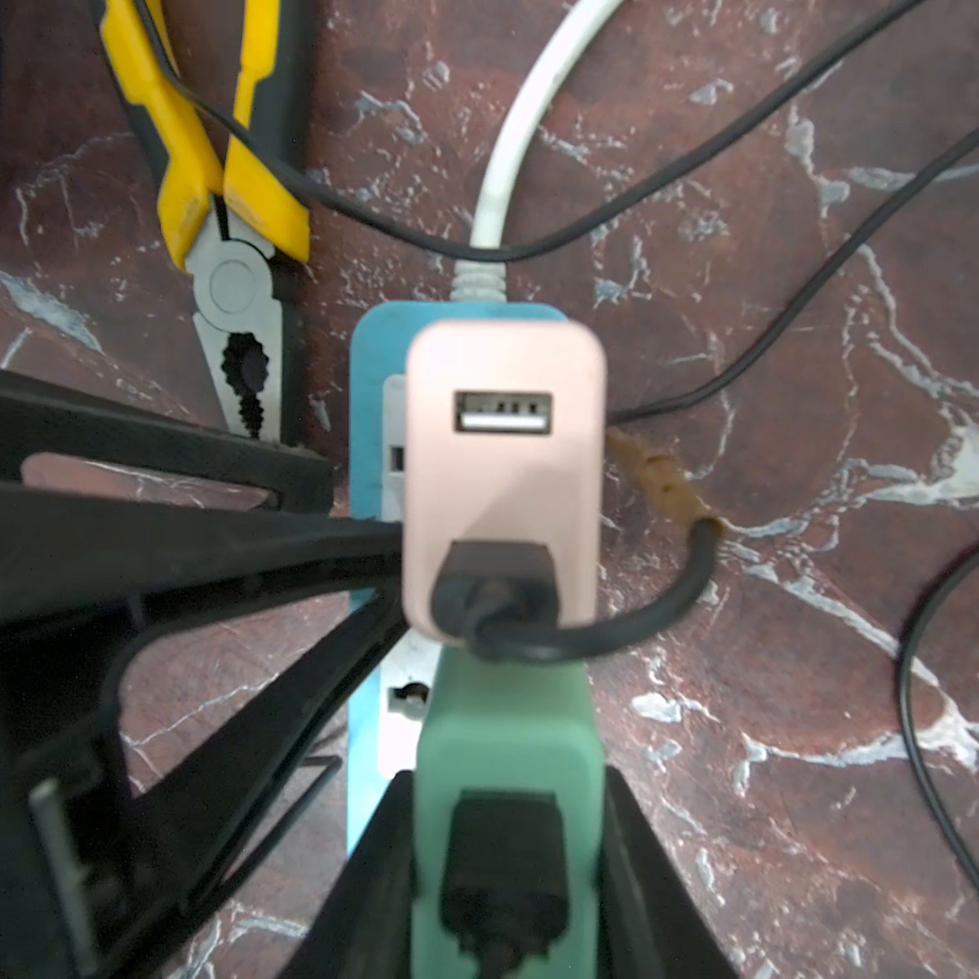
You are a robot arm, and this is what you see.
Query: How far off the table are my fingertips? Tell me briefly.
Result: The fingertips are 5.6cm off the table.
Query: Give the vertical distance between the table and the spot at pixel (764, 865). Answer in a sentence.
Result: Relative to the table, the height of the spot at pixel (764, 865) is 0.0cm.
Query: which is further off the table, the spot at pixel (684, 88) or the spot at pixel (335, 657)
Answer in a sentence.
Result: Of the spot at pixel (684, 88) and the spot at pixel (335, 657), the spot at pixel (335, 657) is higher.
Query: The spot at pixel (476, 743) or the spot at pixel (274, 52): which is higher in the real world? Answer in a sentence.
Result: Of the spot at pixel (476, 743) and the spot at pixel (274, 52), the spot at pixel (476, 743) is higher.
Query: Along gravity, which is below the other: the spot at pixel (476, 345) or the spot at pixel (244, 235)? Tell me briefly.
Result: The one that's lower is the spot at pixel (244, 235).
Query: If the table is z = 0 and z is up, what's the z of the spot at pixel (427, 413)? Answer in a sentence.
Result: Measured up from the table, the spot at pixel (427, 413) is at 7.3cm.
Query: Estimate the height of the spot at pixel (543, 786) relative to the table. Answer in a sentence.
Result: Measured up from the table, the spot at pixel (543, 786) is at 7.7cm.
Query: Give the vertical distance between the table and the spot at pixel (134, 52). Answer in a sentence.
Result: Measured up from the table, the spot at pixel (134, 52) is at 2.0cm.
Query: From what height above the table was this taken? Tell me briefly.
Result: The lens's height over the table is 14.6cm.
